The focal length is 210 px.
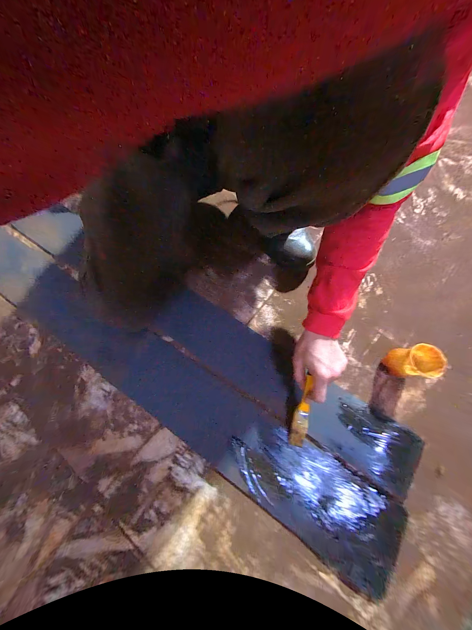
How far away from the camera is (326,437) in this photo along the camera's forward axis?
39.8 centimetres

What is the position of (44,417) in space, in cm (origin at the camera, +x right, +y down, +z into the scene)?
(-38.1, 20.5, 41.8)

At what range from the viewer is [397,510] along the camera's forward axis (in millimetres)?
369

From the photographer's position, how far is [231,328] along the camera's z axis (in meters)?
0.477

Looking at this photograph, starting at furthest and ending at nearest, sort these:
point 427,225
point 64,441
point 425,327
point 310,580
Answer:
point 427,225, point 425,327, point 64,441, point 310,580

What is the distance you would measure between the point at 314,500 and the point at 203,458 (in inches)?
8.42

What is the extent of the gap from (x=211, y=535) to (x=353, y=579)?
24.1 centimetres

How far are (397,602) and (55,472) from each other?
24.31 inches

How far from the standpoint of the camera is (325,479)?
38.6cm

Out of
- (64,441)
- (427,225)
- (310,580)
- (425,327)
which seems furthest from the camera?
(427,225)

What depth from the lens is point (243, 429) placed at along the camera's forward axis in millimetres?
411

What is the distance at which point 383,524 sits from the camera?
0.364 m

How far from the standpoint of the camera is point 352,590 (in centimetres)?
34.1

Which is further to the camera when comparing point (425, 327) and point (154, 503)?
point (425, 327)

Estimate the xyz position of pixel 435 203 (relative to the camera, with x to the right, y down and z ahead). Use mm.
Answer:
(533, -298, 563)

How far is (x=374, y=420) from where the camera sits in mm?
409

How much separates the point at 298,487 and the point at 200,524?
0.599 feet

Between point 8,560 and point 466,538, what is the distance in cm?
77.3

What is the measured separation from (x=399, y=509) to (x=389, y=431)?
12.4cm

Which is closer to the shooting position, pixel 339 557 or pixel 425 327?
pixel 339 557

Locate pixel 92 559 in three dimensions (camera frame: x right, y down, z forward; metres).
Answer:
(-0.240, 0.409, 0.352)

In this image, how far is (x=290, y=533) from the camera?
366 mm
